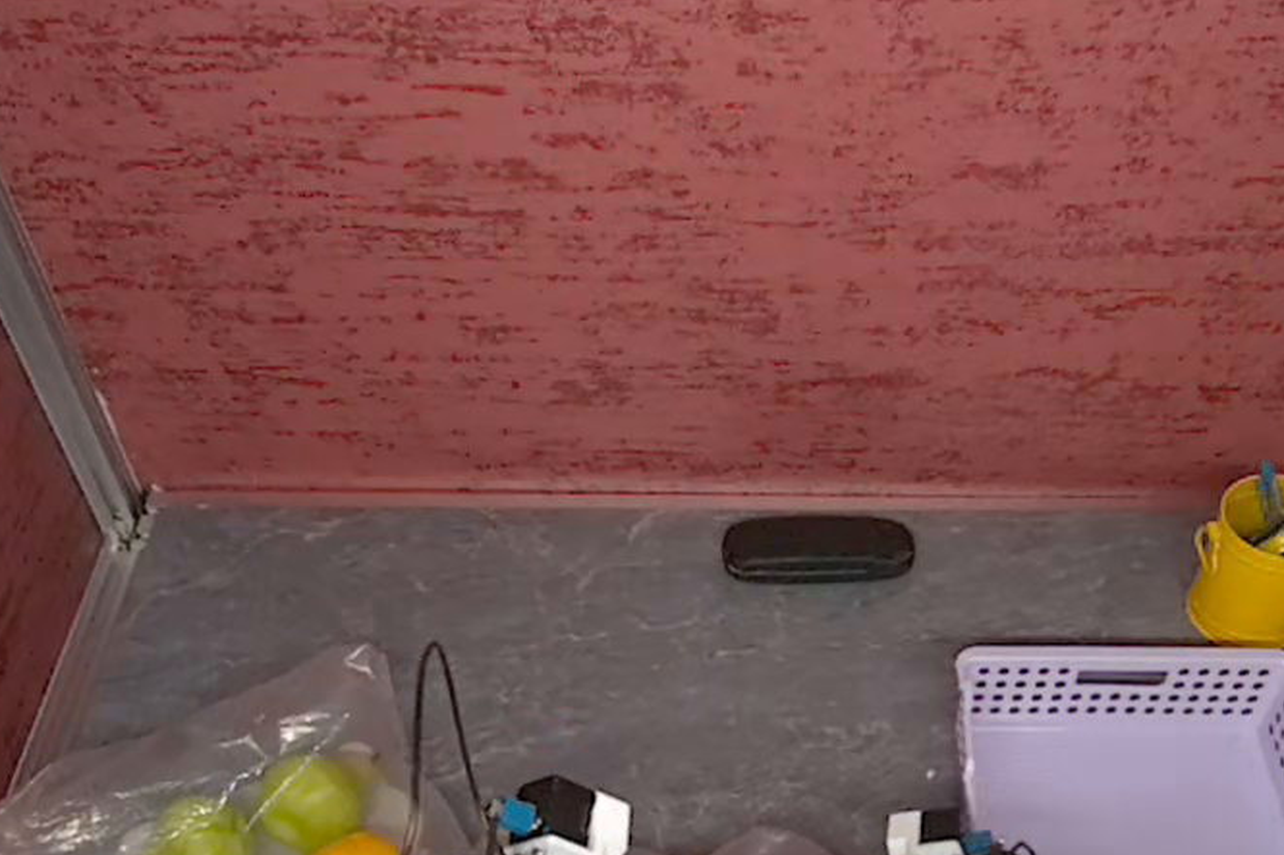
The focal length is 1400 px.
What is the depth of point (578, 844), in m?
0.634
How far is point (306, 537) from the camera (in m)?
1.205
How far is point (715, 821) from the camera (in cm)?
103.2
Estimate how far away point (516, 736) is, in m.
1.081
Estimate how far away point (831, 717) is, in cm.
109.2
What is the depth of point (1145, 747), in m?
1.072
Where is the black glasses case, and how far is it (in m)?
(775, 543), 1.185 m
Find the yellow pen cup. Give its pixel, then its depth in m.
(1257, 572), 1.075 m
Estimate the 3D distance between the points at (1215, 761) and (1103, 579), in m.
0.191
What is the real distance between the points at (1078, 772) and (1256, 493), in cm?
26.7
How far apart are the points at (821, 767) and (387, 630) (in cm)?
37.8
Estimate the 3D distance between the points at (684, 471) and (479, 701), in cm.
28.9
